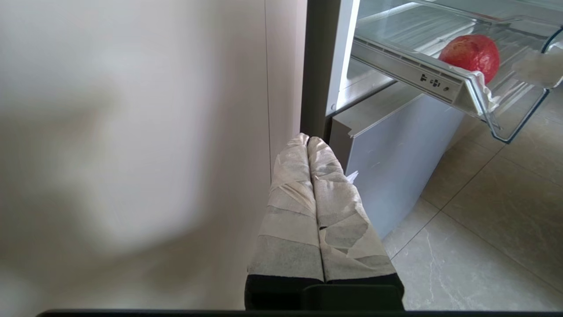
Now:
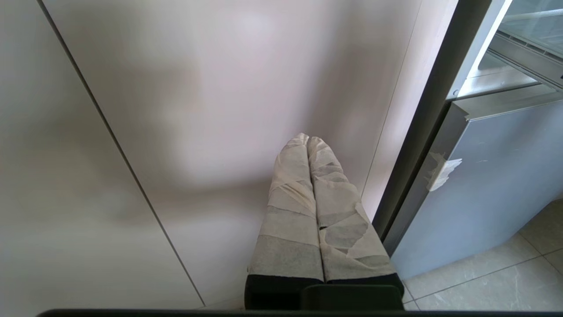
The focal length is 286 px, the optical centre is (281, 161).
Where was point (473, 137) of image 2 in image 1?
[361, 149]
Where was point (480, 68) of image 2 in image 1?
[349, 77]
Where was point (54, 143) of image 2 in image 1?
out of view
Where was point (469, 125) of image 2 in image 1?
[354, 141]
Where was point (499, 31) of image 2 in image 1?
[356, 38]
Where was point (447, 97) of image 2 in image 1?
[327, 113]
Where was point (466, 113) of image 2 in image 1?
[348, 129]
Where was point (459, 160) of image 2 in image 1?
[356, 172]
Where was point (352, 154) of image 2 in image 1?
[246, 197]
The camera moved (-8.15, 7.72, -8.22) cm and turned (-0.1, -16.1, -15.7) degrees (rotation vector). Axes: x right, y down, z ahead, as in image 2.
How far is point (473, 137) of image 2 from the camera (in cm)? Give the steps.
In image 1: (361, 149)
Lens distortion: small
With the camera's turn undone = (361, 149) rotated by (0.1, 16.1, 15.7) degrees = (457, 184)
Disparity in y = 184 − 137 = 47 px
Pixels from centre = 184 − 161 = 23 px
Depth = (focal length × move down − pixels from centre × move ahead) ÷ disparity = (286 × 7.72 − 23 × (-8.22)) ÷ 47 = (2207.92 − (-189.06)) ÷ 47 = 2396.98 ÷ 47 = 51.0 cm
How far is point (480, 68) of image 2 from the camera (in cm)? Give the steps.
In image 1: (349, 77)
Lens distortion: small
With the camera's turn undone = (349, 77) rotated by (0.1, 16.1, 15.7) degrees = (466, 102)
Disparity in y = 102 − 68 = 34 px
Pixels from centre = 102 − 161 = -59 px
Depth = (focal length × move down − pixels from centre × move ahead) ÷ disparity = (286 × 7.72 − (-59) × (-8.22)) ÷ 34 = (2207.92 − 484.98) ÷ 34 = 1722.94 ÷ 34 = 50.7 cm
